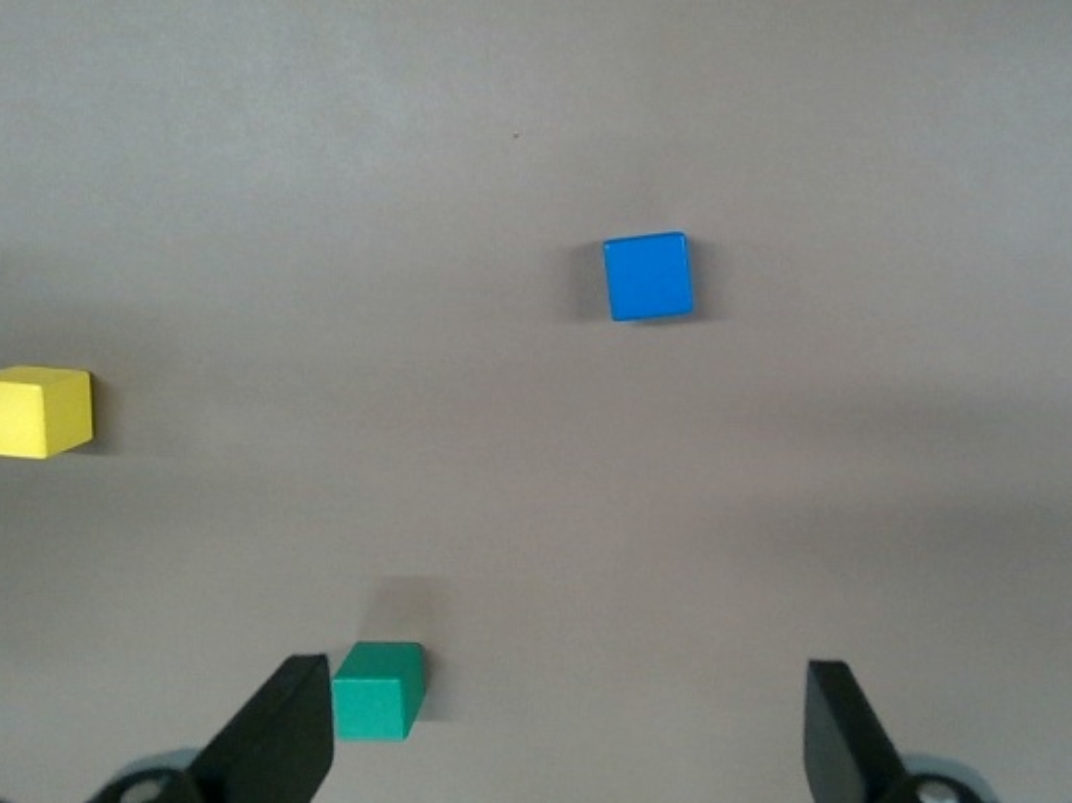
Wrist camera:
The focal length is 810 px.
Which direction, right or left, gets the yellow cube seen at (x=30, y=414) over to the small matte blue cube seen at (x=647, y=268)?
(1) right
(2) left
1

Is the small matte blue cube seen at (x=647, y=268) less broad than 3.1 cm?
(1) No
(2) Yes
1

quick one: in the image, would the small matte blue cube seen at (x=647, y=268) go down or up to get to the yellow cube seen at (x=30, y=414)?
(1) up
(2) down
2

